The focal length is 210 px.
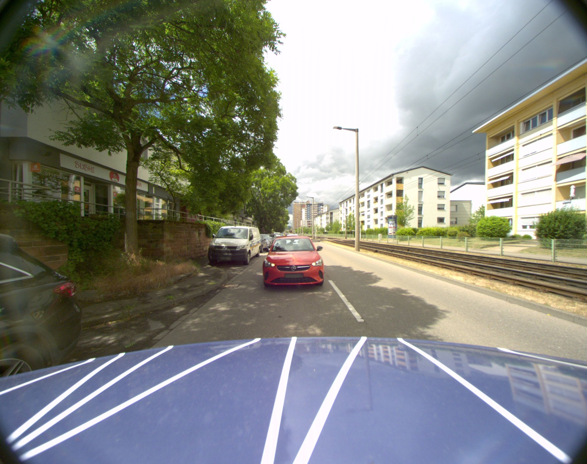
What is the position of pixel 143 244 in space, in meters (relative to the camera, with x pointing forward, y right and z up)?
(7.70, -5.67, -0.40)

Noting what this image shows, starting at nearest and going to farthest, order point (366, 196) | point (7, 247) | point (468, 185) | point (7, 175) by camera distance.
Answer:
point (7, 247) → point (7, 175) → point (468, 185) → point (366, 196)

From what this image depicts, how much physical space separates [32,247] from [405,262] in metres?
13.5

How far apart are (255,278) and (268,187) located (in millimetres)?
23877

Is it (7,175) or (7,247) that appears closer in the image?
(7,247)

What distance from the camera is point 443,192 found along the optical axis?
43029mm

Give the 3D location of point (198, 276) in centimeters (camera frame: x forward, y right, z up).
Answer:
(708, -329, -147)

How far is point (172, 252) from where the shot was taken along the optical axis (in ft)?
27.6

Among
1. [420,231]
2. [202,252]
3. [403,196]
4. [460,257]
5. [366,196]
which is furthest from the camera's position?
[366,196]

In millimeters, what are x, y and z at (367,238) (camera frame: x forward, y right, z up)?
(34954, 12375, -781)

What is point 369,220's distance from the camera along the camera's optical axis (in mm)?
55856

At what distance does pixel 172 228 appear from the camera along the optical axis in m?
8.36

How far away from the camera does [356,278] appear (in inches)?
292

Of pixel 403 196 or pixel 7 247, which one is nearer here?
pixel 7 247

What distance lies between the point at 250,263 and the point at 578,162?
29.9 meters

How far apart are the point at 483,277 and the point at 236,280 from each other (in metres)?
8.81

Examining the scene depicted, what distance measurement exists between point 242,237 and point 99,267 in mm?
6536

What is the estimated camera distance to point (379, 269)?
29.2ft

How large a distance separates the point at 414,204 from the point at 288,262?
45.4 meters

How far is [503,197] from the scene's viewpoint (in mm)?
24556

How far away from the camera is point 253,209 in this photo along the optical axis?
114 feet

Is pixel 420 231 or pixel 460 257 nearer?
pixel 460 257

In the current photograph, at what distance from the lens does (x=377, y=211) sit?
5608 centimetres
